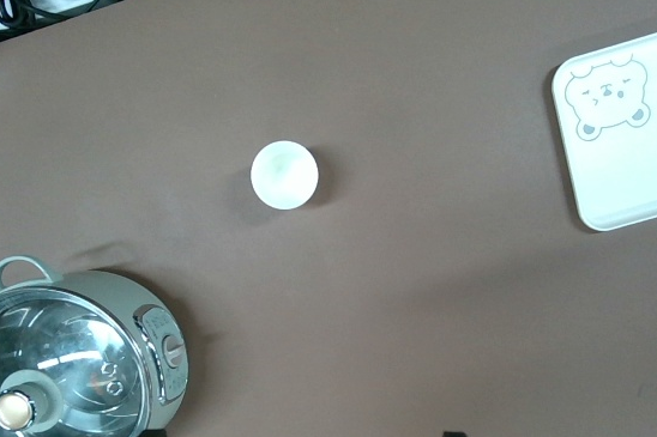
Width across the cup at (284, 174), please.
0.081m

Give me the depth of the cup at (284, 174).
0.568m

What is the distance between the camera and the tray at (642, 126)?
0.585m

